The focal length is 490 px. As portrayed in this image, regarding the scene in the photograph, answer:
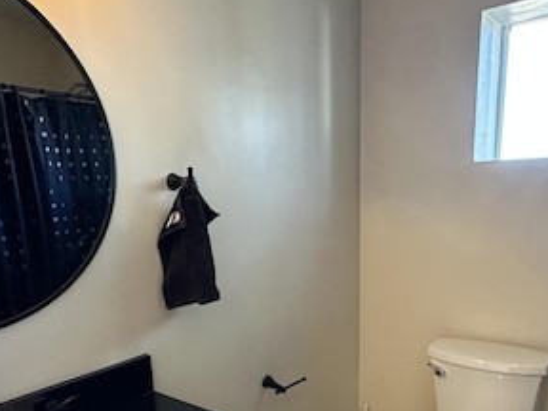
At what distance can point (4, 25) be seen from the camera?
1.17m

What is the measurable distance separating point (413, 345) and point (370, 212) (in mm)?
614

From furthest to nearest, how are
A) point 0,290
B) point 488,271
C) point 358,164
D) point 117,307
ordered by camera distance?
point 358,164, point 488,271, point 117,307, point 0,290

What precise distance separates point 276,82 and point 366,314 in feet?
3.54

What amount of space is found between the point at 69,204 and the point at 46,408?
0.49 metres

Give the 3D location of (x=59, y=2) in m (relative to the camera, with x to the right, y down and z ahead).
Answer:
(-0.49, -0.44, 1.25)

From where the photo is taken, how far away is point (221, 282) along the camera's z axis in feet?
5.14

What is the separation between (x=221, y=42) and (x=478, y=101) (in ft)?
3.14

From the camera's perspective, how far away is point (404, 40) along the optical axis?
205 centimetres

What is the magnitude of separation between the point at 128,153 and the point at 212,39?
1.52ft

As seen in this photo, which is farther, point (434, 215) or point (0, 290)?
point (434, 215)

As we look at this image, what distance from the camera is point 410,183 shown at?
80.5 inches

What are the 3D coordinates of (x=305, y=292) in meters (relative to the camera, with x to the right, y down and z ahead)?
(0.13, 0.35, 1.88)

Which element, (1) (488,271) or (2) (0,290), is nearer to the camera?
(2) (0,290)

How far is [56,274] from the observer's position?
3.91 ft

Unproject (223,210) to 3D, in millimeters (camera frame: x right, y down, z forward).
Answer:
(-155, 32, 1582)

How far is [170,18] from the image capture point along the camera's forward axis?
4.82 feet

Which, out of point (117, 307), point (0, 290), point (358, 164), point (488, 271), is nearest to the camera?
point (0, 290)

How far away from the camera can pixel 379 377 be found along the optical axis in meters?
2.16

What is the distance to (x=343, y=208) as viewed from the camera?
210cm

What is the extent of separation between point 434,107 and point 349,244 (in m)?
0.64

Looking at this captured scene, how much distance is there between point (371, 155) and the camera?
2.15 meters

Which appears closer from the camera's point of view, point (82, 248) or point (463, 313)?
point (82, 248)
